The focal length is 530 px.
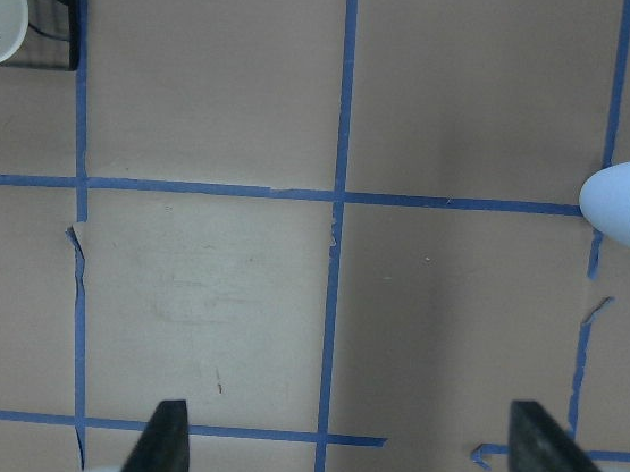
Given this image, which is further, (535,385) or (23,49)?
(535,385)

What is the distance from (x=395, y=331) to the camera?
0.51 m

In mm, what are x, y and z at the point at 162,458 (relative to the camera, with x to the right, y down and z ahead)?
(-35, 51, 122)

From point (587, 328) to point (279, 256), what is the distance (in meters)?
0.30

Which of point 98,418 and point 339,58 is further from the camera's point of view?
point 98,418

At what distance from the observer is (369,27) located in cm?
46.4

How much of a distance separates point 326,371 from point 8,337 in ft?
1.02

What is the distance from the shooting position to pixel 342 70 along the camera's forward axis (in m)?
0.47

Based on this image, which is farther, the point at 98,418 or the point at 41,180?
the point at 98,418

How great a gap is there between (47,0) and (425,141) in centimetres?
35.6

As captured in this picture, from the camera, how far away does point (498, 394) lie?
1.688 feet

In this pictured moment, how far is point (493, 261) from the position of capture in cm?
49.5

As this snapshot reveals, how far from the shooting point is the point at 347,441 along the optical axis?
1.714ft

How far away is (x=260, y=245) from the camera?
49.4cm

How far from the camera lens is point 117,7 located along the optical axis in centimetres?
46.2

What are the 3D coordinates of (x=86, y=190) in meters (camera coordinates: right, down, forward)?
(-0.213, -0.043, 0.486)

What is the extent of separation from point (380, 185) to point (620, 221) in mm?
193

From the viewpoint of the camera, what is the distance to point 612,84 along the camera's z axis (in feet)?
1.54

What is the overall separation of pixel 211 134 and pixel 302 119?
0.276ft

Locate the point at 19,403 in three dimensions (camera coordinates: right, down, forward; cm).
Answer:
(-29.2, 16.6, 51.8)

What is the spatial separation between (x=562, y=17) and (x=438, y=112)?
134mm
